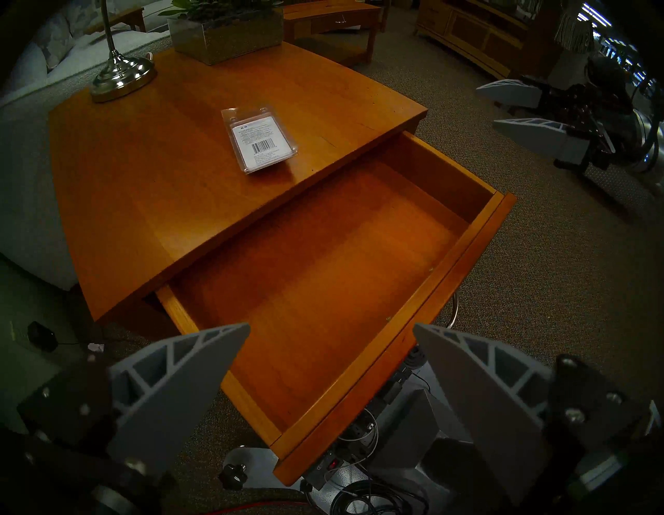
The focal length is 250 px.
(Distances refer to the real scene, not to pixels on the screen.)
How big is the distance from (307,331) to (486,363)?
0.262 meters

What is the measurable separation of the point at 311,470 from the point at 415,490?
23.9cm

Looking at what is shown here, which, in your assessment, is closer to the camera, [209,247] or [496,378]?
[496,378]

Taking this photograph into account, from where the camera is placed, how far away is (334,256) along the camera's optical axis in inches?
14.62

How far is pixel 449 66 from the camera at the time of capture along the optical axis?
2.074m

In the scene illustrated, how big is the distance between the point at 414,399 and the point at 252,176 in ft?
2.118

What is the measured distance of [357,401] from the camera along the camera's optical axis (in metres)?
0.212

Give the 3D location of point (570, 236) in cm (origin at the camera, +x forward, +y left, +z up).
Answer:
(115.8, -129.0, 12.3)

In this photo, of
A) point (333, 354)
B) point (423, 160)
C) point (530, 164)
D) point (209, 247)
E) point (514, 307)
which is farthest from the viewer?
point (530, 164)

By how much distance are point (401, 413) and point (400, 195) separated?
53.7 centimetres

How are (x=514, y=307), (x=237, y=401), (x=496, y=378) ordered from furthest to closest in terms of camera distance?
(x=514, y=307) > (x=237, y=401) > (x=496, y=378)

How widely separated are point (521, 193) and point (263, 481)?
66.72 inches

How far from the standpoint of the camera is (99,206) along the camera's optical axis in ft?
0.843

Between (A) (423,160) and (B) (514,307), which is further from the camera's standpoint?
(B) (514,307)

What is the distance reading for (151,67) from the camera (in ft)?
1.355

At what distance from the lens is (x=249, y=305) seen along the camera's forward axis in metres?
0.322

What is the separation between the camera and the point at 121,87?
37.1 centimetres

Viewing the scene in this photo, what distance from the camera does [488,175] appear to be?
4.288ft

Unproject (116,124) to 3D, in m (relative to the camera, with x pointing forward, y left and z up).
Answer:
(0.339, 0.351, 0.219)

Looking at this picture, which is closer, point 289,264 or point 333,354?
point 333,354

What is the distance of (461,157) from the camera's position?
1359 mm

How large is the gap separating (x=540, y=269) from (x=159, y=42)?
1.619 meters

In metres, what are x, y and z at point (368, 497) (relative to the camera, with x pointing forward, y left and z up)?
(0.508, -0.088, -0.565)
